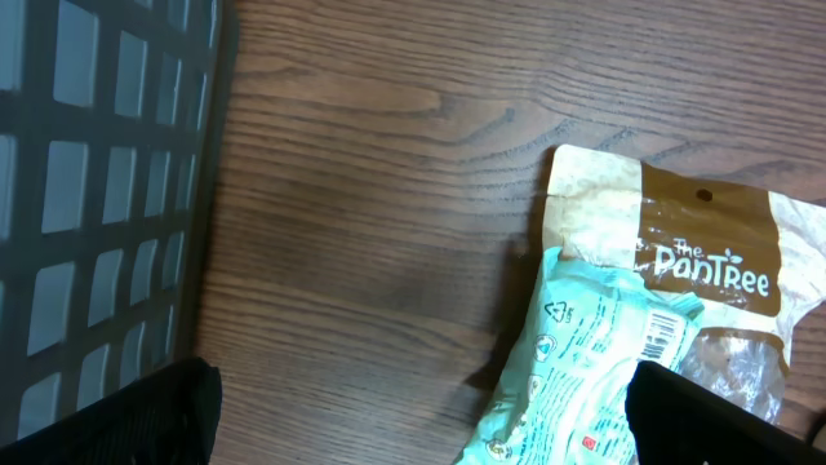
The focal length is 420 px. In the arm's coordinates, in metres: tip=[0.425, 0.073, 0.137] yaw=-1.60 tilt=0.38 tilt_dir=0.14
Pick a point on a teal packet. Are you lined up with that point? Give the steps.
Teal packet: pixel (600, 324)
Spot straight below the gripper: (430, 272)
Error right in the image ≈ 0.075 m
Error up in the image ≈ -0.012 m
Image right, in the arm's axes = (cos(yaw), sin(yaw)) = (cos(-1.60), sin(-1.60)) = (-0.029, -1.000)
Image up, in the arm's axes = (-sin(yaw), cos(yaw)) = (1.000, -0.029)
Move = error right × image right + error up × image up = 0.075 × (-0.029, -1.000) + (-0.012) × (1.000, -0.029) = (-0.014, -0.075) m
Goal = tip + move = (0.425, 0.073) + (-0.014, -0.075) = (0.411, -0.002) m
Distance to move = √((-0.014)² + (-0.075)²) = 0.076 m
Lined up (within 0.02 m)? 0.076 ≥ 0.02, so no
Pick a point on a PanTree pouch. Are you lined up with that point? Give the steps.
PanTree pouch: pixel (718, 239)
Spot straight below the gripper: (430, 272)
Error right in the image ≈ 0.136 m
Error up in the image ≈ 0.023 m
Image right, in the arm's axes = (cos(yaw), sin(yaw)) = (cos(-1.60), sin(-1.60)) = (-0.029, -1.000)
Image up, in the arm's axes = (-sin(yaw), cos(yaw)) = (1.000, -0.029)
Move = error right × image right + error up × image up = 0.136 × (-0.029, -1.000) + 0.023 × (1.000, -0.029) = (0.019, -0.137) m
Goal = tip + move = (0.425, 0.073) + (0.019, -0.137) = (0.444, -0.064) m
Distance to move = √(0.019² + (-0.137)²) = 0.138 m
Lined up (within 0.02 m)? 0.138 ≥ 0.02, so no
